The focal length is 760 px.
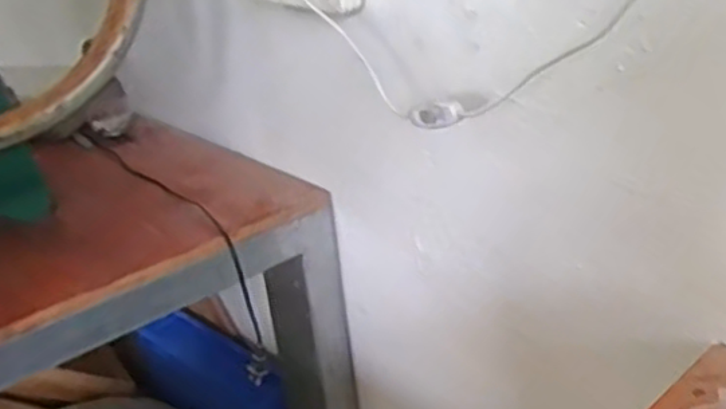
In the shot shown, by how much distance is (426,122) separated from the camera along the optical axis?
0.677m

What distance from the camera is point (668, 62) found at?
1.861 ft

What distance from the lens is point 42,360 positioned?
789 millimetres

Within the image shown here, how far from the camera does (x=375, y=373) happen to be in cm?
108.0

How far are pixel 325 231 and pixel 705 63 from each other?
1.766 feet

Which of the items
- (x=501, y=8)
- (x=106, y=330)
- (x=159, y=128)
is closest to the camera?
(x=501, y=8)

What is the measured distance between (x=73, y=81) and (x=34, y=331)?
242 millimetres

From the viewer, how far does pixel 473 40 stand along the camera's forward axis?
717 millimetres

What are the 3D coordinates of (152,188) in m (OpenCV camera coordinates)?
(-0.244, -0.017, 1.036)

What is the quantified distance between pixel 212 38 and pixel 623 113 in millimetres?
582

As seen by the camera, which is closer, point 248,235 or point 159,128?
point 248,235

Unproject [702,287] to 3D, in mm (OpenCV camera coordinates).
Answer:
(395, 97, 825)

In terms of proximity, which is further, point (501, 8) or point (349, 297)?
point (349, 297)

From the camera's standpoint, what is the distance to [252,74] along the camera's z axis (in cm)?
112.3

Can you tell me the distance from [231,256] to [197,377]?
1.909 feet

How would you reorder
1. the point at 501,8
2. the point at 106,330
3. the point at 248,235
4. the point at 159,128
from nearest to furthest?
the point at 501,8, the point at 106,330, the point at 248,235, the point at 159,128

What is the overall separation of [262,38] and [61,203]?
309 mm

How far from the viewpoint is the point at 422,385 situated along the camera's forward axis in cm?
110.4

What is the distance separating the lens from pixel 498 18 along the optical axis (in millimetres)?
678

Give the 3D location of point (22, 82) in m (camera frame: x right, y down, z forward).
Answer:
(-0.419, -0.154, 1.141)

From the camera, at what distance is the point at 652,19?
548 millimetres

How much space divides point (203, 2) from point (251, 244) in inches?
12.94
